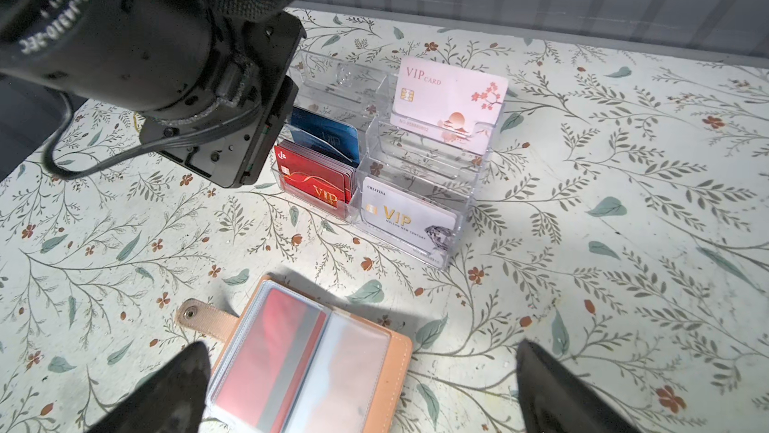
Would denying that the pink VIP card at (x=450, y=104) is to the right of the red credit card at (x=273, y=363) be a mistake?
yes

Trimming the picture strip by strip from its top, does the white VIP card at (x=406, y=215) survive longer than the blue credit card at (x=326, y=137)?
yes

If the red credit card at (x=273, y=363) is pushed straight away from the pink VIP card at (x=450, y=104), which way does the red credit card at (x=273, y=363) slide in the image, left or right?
left

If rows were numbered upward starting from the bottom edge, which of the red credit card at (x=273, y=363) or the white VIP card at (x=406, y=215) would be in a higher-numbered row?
the white VIP card

